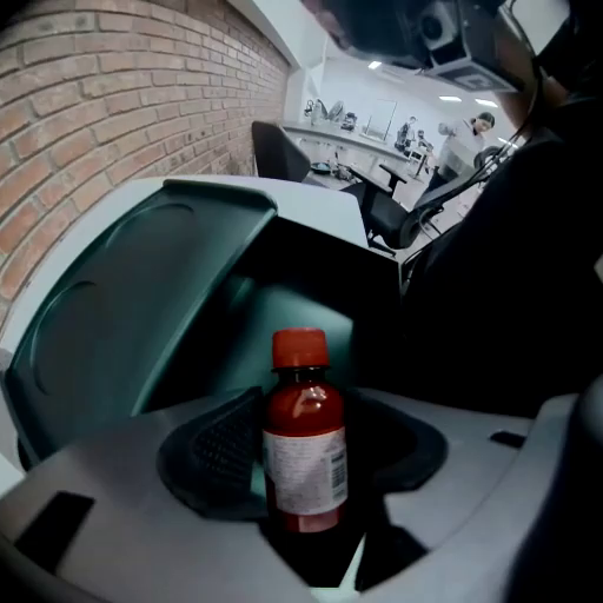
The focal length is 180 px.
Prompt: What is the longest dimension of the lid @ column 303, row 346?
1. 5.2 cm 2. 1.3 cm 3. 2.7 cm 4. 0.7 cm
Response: 3

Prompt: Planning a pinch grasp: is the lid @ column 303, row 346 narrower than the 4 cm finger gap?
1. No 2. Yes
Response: 2

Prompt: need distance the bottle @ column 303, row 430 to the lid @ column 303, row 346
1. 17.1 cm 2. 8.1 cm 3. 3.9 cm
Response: 3

